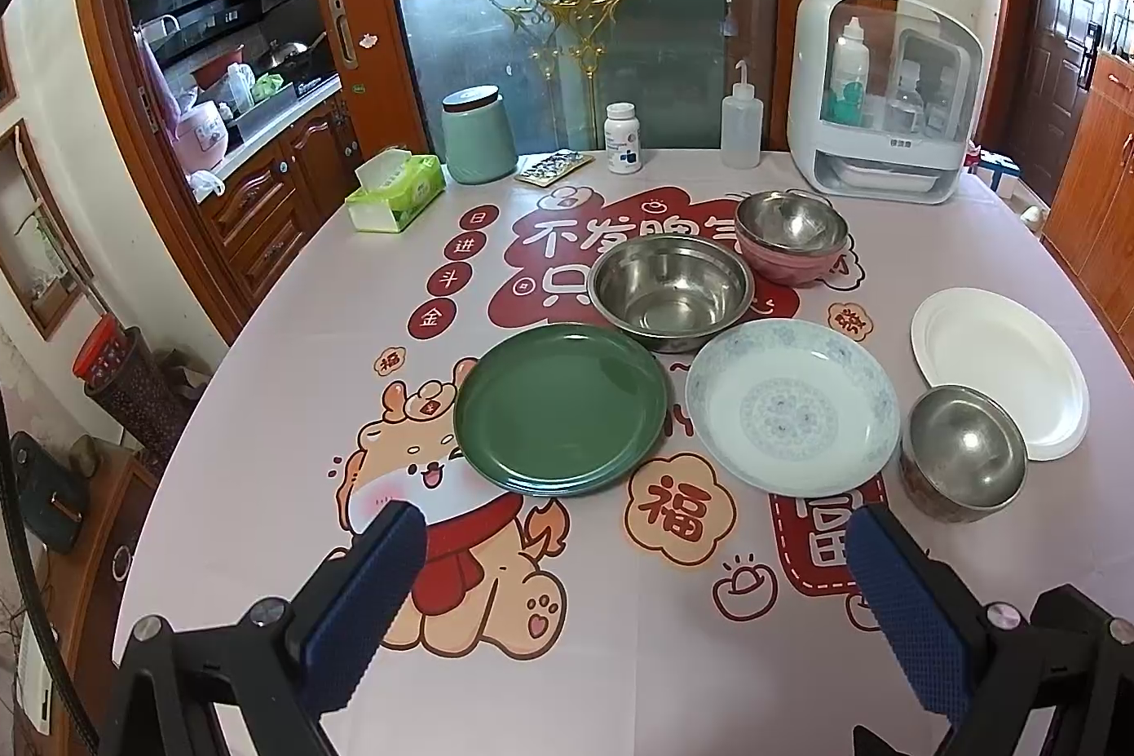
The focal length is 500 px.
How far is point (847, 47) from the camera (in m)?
0.508
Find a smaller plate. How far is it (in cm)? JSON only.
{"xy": [980, 339], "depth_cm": 45.1}
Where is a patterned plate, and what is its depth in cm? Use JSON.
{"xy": [794, 405], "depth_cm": 40.6}
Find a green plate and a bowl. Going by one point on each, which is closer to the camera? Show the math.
Green plate: at (562, 405), depth: about 41.8 cm
Bowl: at (961, 446), depth: about 33.2 cm
Depths: 33.2 < 41.8
Closer: bowl
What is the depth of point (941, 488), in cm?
28.7
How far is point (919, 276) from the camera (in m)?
0.525
